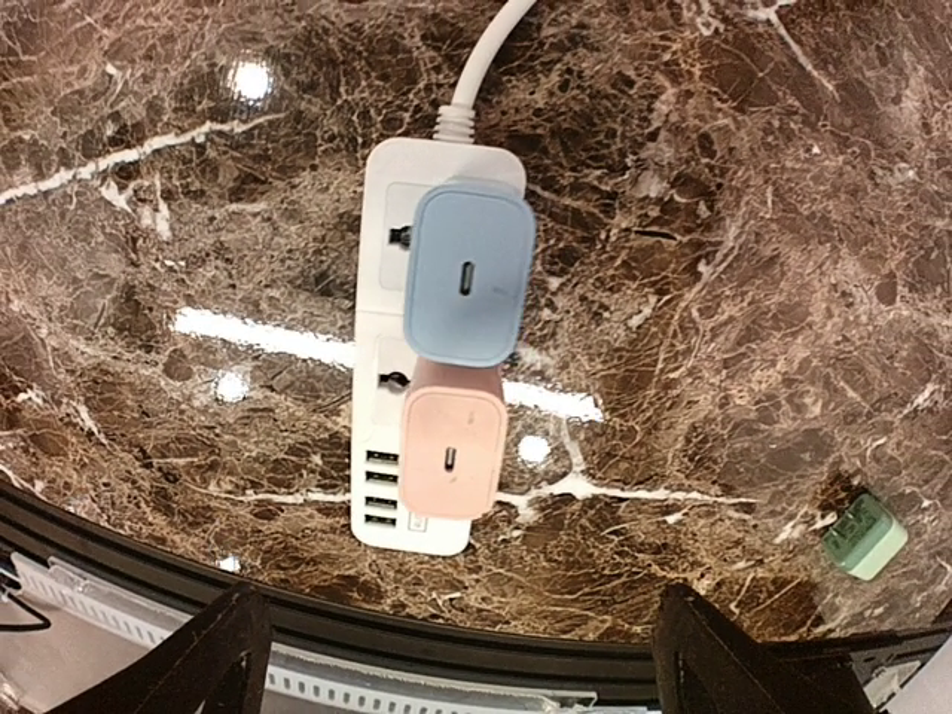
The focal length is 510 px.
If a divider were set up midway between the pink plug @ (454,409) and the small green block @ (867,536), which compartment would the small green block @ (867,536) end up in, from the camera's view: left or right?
right
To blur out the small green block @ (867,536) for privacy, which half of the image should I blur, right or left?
right
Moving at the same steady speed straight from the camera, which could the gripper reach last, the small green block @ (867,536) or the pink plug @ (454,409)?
the small green block
